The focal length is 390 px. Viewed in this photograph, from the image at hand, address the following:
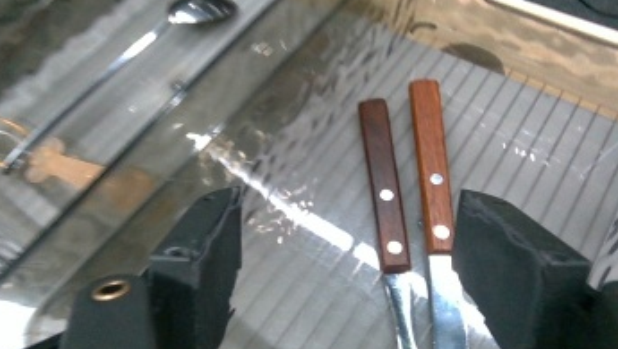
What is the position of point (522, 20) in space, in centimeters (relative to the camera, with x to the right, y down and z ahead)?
(11.7, -8.5, 21.5)

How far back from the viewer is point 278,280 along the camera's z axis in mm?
186

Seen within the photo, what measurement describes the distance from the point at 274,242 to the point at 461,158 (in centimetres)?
10.9

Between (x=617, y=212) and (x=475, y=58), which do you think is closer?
(x=617, y=212)

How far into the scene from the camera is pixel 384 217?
0.620ft

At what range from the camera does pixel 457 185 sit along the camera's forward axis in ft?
0.663

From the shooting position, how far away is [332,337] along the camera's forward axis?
17.2 cm

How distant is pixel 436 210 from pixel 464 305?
4.5 cm

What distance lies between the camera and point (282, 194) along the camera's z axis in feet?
0.676

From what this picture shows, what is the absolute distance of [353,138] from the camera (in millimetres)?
219

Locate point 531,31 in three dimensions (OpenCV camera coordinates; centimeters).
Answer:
(12.3, -7.9, 21.6)

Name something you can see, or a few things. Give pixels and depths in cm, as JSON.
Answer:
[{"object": "bin", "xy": [556, 124], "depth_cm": 21.5}]

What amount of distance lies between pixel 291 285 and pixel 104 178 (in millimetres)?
96

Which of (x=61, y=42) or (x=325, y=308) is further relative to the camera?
(x=61, y=42)

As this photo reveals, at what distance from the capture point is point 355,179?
207 millimetres

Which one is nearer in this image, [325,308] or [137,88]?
[325,308]

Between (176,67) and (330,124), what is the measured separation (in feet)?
0.375

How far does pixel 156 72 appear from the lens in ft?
0.847
